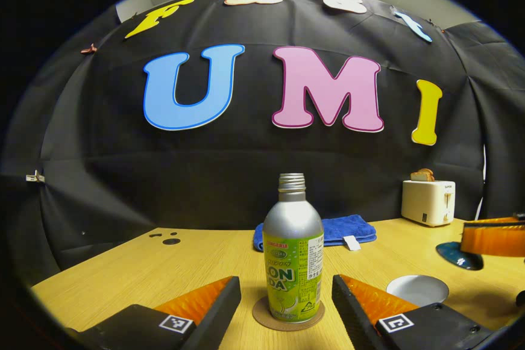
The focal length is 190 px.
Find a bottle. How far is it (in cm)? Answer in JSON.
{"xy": [293, 253], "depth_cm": 16.0}
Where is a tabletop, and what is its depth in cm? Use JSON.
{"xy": [141, 271], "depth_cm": 24.8}
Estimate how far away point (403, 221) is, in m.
0.590
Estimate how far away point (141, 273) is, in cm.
24.1
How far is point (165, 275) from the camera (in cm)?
25.7
